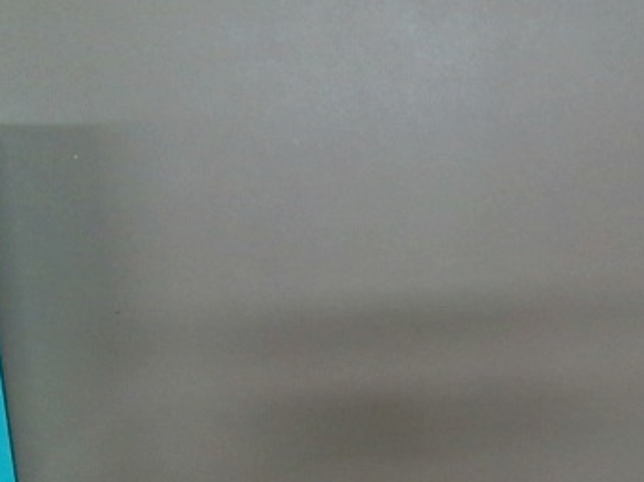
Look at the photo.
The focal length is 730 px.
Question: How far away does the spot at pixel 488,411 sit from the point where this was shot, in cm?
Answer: 56.6 cm

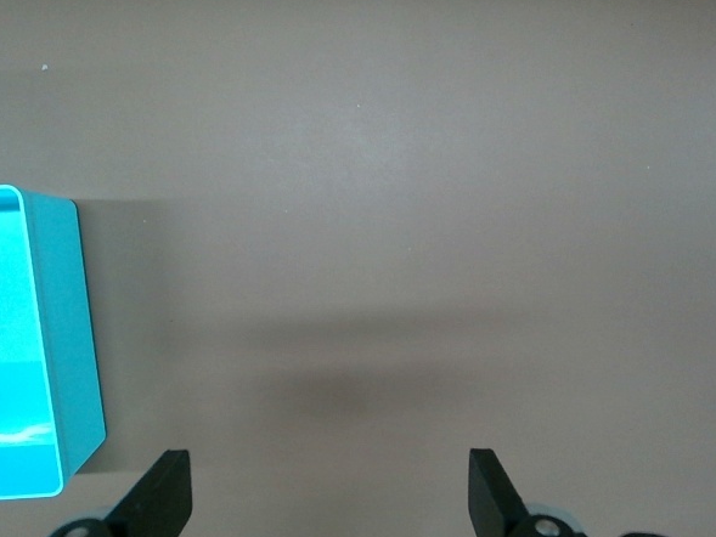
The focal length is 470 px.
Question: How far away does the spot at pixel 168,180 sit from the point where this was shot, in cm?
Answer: 55.0 cm

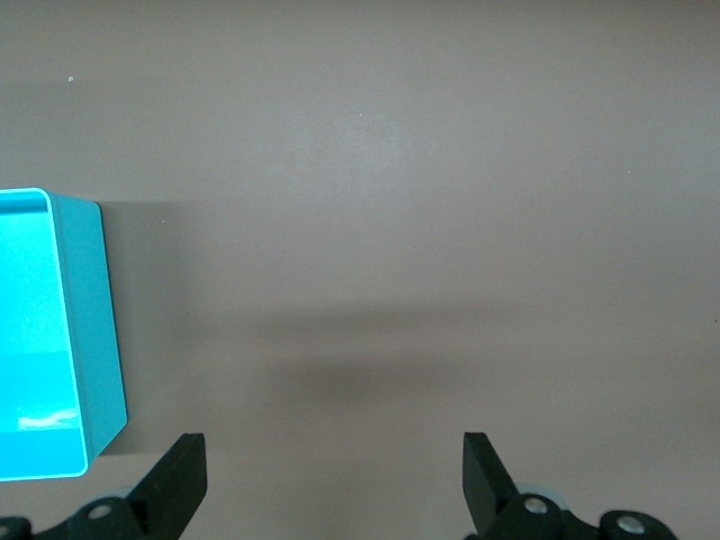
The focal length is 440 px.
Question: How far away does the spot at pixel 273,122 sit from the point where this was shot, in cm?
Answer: 53.6 cm

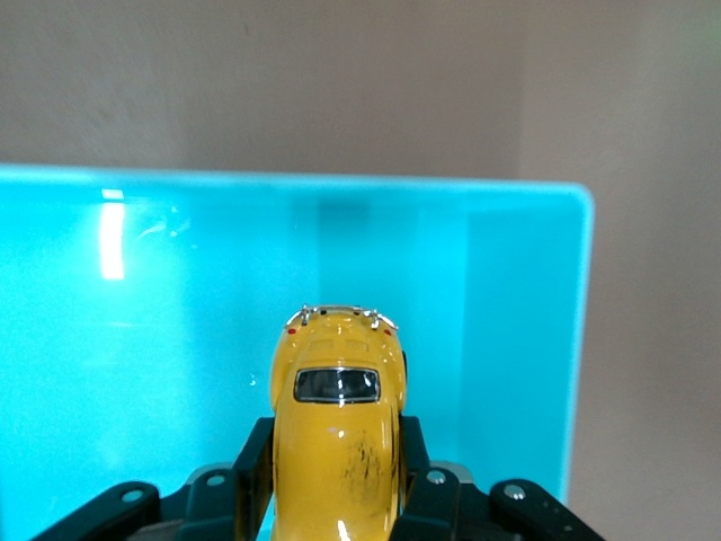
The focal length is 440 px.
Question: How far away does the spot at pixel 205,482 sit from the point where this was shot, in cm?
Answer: 11.5 cm

